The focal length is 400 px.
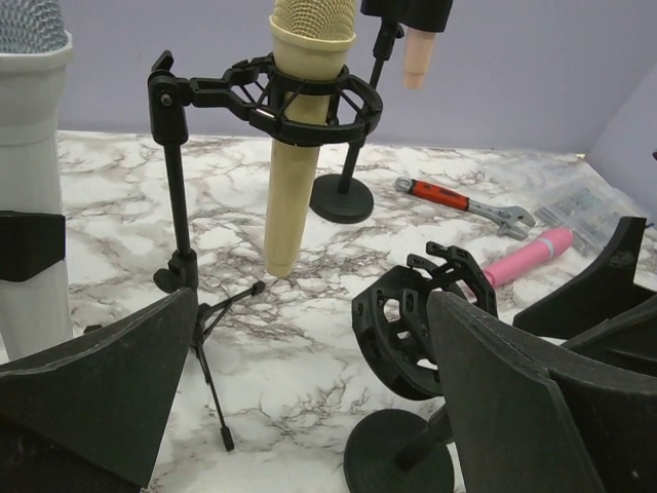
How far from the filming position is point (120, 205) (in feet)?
1.840

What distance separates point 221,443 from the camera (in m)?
0.381

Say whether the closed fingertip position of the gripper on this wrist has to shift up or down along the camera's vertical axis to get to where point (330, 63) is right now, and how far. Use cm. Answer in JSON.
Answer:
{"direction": "up", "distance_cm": 12.5}

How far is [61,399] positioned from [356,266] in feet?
1.651

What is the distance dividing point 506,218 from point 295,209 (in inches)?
20.15

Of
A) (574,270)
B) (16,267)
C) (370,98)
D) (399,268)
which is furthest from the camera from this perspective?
(574,270)

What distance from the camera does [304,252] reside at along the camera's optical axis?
0.569 metres

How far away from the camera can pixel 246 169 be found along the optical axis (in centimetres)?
67.0

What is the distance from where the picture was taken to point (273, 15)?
0.219 metres

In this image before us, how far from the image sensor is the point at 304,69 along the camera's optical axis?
0.227m

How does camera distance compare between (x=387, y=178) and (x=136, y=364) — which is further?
(x=387, y=178)

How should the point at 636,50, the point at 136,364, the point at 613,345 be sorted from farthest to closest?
the point at 636,50 → the point at 613,345 → the point at 136,364

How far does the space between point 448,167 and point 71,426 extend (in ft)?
2.612

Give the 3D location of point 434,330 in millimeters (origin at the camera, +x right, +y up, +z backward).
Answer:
(36, -27, -140)

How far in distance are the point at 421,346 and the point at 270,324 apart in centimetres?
27.8

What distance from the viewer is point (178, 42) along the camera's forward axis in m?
0.600

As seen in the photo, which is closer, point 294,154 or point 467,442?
point 467,442

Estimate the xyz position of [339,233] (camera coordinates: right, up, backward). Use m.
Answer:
(0.012, 0.027, -0.607)

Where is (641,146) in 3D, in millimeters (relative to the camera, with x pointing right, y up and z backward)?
(665, 226, -854)

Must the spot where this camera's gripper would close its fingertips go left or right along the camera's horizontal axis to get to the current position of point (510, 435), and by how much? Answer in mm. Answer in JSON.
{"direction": "right", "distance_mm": 44}

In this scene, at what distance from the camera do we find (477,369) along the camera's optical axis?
101 mm

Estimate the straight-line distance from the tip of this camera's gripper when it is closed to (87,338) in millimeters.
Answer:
74

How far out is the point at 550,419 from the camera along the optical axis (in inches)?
2.71

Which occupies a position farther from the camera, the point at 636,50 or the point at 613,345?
the point at 636,50

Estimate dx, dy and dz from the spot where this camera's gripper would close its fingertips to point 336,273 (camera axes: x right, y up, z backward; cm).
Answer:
(1.3, -1.2, -40.4)

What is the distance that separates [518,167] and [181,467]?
2.684ft

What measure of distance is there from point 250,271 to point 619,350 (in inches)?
16.09
